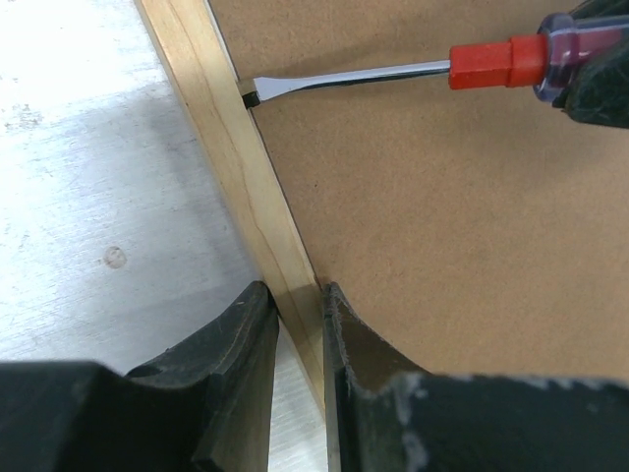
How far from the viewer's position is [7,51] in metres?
0.11

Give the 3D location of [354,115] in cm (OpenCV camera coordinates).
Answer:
(1.3, -4.1, 14.5)

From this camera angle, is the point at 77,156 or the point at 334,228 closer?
the point at 77,156

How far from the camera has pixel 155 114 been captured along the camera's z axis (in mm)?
127

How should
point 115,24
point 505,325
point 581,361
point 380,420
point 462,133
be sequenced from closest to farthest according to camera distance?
1. point 380,420
2. point 115,24
3. point 462,133
4. point 505,325
5. point 581,361

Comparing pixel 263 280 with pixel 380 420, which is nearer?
pixel 380 420

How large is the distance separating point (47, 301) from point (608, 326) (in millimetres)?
256

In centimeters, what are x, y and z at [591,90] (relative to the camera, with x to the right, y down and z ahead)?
(6.3, -3.3, 9.7)

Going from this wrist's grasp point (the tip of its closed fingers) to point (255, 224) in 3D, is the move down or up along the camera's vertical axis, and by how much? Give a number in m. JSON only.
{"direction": "up", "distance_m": 0.022}

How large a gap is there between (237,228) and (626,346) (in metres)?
0.23

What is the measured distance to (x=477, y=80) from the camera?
113 mm

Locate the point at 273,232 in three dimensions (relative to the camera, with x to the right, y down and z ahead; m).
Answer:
(-0.013, -0.001, 0.137)

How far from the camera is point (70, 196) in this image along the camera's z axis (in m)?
0.12

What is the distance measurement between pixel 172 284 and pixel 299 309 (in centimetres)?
4.3

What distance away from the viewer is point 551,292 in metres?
0.20

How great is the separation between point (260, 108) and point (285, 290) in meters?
0.06

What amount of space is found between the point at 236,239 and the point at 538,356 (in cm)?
16.3

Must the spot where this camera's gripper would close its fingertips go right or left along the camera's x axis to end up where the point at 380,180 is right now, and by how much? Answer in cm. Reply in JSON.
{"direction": "right", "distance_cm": 3.0}

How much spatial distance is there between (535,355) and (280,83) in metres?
0.18

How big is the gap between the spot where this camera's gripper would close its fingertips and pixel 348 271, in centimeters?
2.3

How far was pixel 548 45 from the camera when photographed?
0.10 metres

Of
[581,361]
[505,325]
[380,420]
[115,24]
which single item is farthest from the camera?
[581,361]

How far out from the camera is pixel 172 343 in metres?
0.14

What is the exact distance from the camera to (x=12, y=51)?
111mm

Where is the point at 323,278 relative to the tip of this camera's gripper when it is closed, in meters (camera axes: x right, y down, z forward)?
(0.010, -0.003, 0.008)

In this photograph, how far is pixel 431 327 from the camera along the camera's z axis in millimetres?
182

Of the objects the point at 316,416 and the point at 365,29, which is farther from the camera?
the point at 316,416
